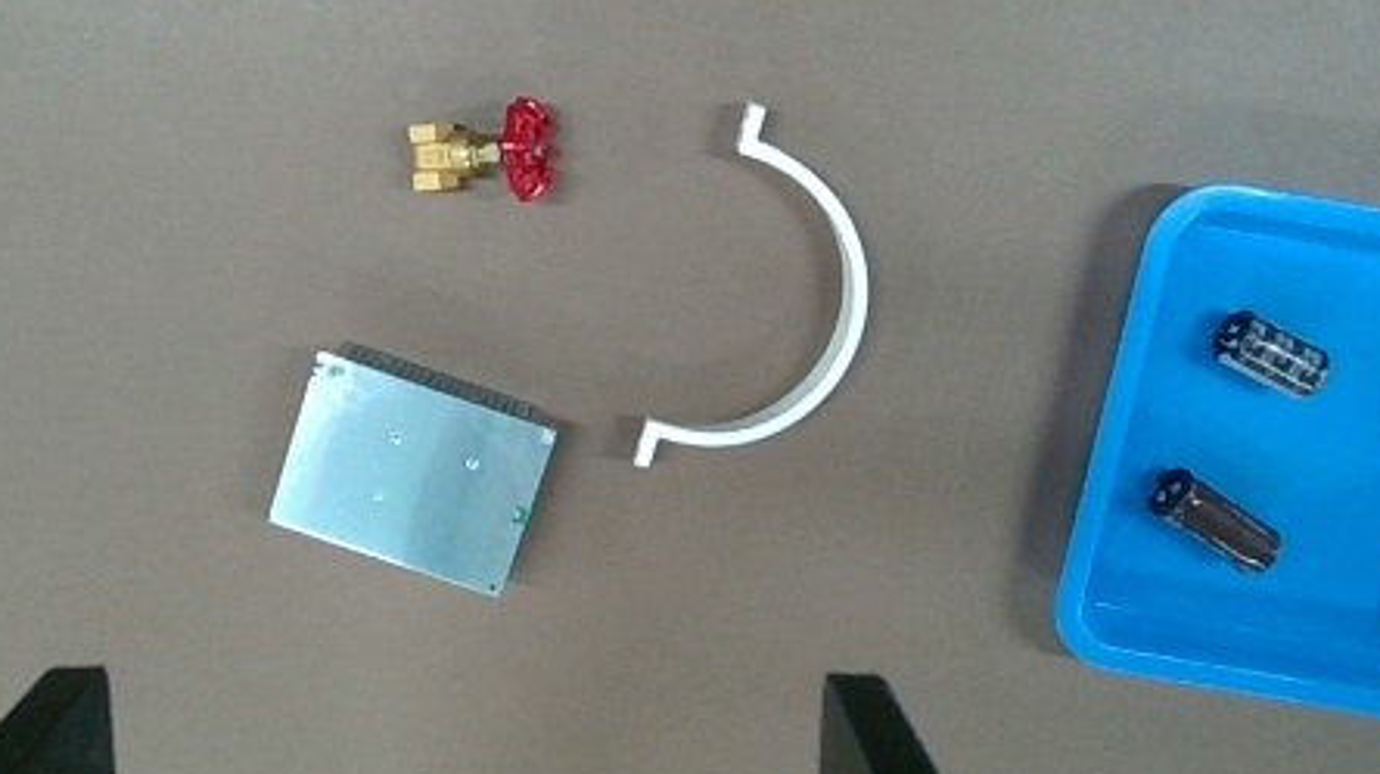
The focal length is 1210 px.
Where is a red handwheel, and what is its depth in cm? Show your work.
Position in the image: (526, 122)
Edges: (528, 97), (528, 200)
Apparent span = 200 - 97 = 103 px
Physical span ≈ 5.1 cm
Distance from the camera = focal length · physical span / apparent span = 1210 · 5.1 / 103 = 59.9 cm
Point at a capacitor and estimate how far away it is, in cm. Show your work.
Position in the image: (1254, 346)
Edges: (1217, 327), (1322, 380)
Apparent span = √((1322 - 1217)² + (380 - 327)²) = 118 px
Physical span ≈ 5.8 cm
Distance from the camera = focal length · physical span / apparent span = 1210 · 5.8 / 118 = 59.5 cm
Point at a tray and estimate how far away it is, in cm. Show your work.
Position in the image: (1362, 474)
Edges: (1285, 696), (1367, 205)
Apparent span = √((1367 - 1285)² + (696 - 205)²) = 498 px
Physical span ≈ 26.3 cm
Distance from the camera = focal length · physical span / apparent span = 1210 · 26.3 / 498 = 63.9 cm
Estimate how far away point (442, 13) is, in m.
0.628
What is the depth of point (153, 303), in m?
0.659
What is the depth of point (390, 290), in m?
0.653
